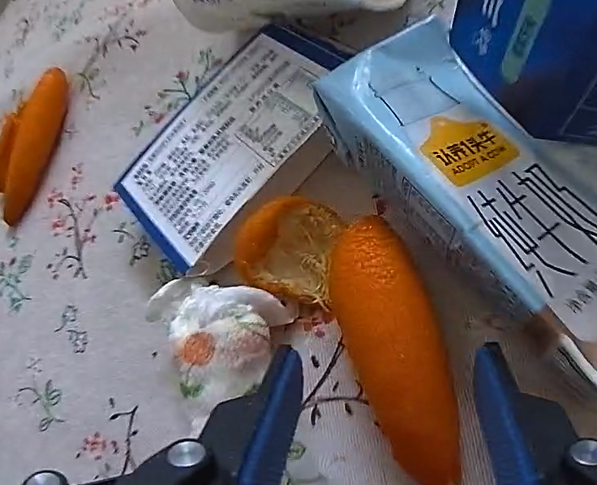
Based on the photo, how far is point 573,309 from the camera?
0.325 feet

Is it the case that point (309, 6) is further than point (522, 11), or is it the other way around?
point (309, 6)

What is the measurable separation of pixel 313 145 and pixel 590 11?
10.2 centimetres

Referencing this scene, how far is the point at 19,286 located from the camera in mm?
219

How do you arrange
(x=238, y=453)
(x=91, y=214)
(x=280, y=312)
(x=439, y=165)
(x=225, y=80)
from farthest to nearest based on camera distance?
(x=91, y=214) > (x=225, y=80) > (x=280, y=312) > (x=439, y=165) > (x=238, y=453)

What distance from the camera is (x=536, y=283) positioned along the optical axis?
0.341ft

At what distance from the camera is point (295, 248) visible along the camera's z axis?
155mm

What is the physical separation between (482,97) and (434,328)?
67 mm

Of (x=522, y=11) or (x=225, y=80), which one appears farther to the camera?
(x=225, y=80)

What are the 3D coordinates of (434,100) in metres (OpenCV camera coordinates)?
(0.037, -0.040, 0.132)

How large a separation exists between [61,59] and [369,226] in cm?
23.3

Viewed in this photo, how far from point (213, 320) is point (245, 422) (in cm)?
5.2

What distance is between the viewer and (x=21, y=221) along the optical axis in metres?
0.23

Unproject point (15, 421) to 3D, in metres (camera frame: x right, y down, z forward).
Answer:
(-0.133, 0.080, 0.193)

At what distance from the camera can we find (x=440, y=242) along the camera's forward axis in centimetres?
12.2

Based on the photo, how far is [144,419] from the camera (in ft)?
0.55

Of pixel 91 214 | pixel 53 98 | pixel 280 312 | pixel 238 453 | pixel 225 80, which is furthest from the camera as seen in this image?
pixel 53 98

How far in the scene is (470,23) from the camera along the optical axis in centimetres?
11.4

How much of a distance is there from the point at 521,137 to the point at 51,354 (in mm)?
199

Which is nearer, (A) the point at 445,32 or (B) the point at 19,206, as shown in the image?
(A) the point at 445,32

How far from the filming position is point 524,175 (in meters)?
0.12

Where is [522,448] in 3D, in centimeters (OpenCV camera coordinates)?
(3.7, 3.6, 7.4)

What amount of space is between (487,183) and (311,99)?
7.2cm
